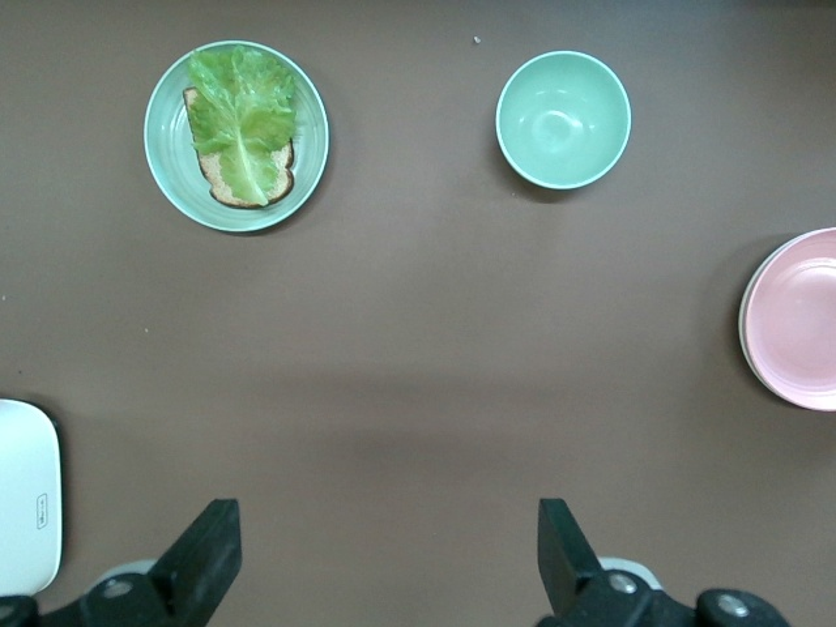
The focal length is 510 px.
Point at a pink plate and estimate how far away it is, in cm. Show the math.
Pixel: (800, 321)
Opposite edges: (787, 242), (787, 400)
Size in the image = 400 − 242 = 158 px
True size ≈ 17.0 cm
Depth = focal length × true size ÷ size in the image = 510 × 17.0 ÷ 158 = 54.9 cm
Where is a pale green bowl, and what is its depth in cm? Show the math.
Pixel: (563, 119)
Opposite edges: (495, 120), (631, 120)
Size in the image = 631 − 495 = 136 px
True size ≈ 13.7 cm
Depth = focal length × true size ÷ size in the image = 510 × 13.7 ÷ 136 = 51.4 cm
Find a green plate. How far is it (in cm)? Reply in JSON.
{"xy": [160, 144], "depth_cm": 54.9}
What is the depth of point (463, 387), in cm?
57.8
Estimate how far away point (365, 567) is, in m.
0.601
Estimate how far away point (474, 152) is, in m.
0.557
